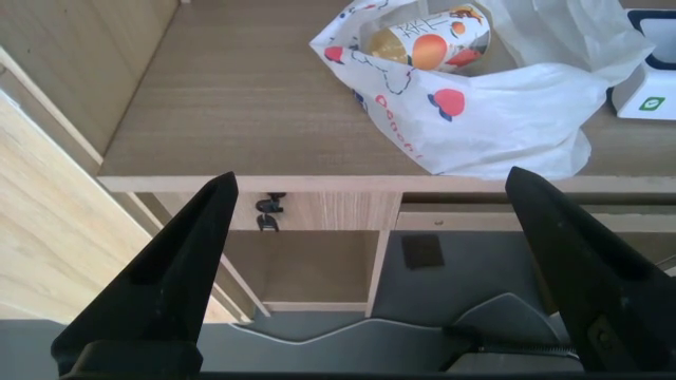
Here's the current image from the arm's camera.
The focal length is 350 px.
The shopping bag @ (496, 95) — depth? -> Seen from the camera, the shopping bag @ (496, 95) lies at a depth of 27.1 cm.
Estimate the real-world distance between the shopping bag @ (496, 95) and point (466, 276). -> The direct distance between the shopping bag @ (496, 95) and point (466, 276) works out to 83.7 cm.
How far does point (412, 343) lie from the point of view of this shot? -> From the lens, point (412, 343) is about 91.2 cm away.
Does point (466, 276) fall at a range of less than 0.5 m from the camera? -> No
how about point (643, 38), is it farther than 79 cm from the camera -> No
